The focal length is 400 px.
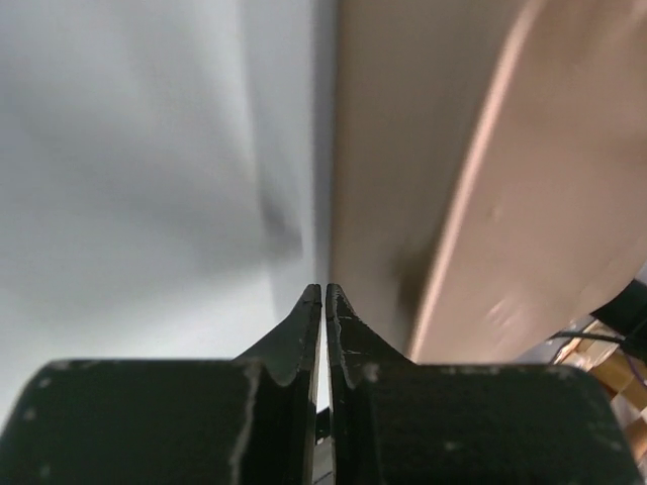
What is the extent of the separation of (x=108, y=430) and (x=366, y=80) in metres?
0.11

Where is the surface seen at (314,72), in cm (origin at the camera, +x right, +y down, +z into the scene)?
(-0.4, -5.4, 12.3)

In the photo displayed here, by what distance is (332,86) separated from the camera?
0.427 feet

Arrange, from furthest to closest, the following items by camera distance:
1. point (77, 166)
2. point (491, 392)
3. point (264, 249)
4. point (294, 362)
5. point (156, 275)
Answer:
point (264, 249) > point (156, 275) > point (77, 166) > point (294, 362) > point (491, 392)

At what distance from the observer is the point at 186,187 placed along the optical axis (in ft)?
0.39

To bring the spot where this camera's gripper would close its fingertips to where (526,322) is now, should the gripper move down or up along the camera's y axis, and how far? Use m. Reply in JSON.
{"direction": "down", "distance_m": 0.020}

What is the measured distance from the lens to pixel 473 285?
0.14 m

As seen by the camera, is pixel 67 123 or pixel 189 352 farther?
pixel 189 352

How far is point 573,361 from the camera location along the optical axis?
2.364 feet

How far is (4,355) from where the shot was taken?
0.12 m

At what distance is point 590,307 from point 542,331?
4.6cm

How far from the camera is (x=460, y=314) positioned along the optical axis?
0.14 meters

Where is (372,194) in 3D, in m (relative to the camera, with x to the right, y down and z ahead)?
(0.015, -0.017, 0.130)

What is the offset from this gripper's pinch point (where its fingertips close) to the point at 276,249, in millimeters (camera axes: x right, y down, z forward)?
(-18, -16, 7)

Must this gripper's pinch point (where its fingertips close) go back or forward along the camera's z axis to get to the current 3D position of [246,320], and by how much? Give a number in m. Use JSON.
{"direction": "forward", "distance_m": 0.020}

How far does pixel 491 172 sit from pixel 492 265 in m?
0.04

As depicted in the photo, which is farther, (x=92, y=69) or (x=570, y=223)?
(x=570, y=223)

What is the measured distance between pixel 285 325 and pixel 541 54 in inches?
3.42

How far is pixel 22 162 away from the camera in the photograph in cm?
9.2

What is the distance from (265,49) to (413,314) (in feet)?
0.31

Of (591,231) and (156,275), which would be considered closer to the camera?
(156,275)

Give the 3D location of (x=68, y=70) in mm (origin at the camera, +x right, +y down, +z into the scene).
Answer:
(-58, -39, 87)

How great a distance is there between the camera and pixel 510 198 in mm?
116

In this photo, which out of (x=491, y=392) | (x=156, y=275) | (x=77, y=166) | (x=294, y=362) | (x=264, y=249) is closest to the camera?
(x=491, y=392)

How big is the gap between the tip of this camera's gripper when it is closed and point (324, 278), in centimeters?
3.5

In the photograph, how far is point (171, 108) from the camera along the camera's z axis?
104mm
